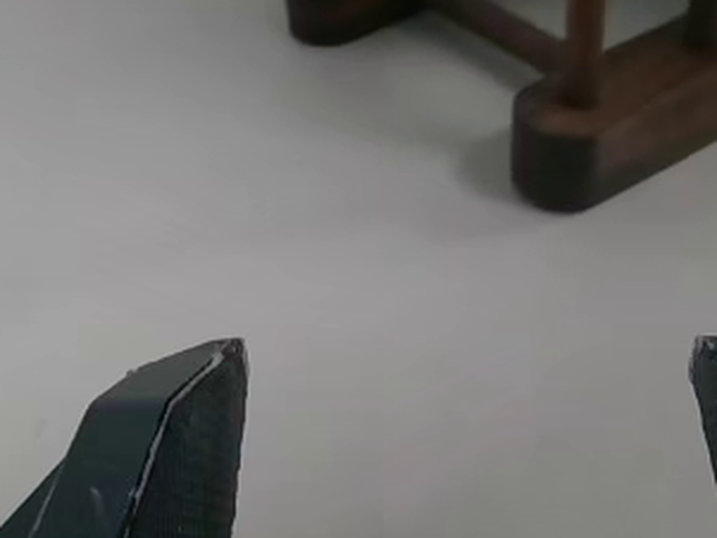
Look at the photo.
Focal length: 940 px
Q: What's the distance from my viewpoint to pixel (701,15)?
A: Around 20.2 centimetres
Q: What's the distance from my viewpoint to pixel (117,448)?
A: Around 7.2 centimetres
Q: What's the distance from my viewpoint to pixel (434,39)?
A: Around 25.8 centimetres
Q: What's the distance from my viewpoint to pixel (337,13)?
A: Around 25.3 centimetres
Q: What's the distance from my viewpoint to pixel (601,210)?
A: Around 20.2 centimetres
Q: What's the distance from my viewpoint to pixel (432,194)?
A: Around 21.2 centimetres
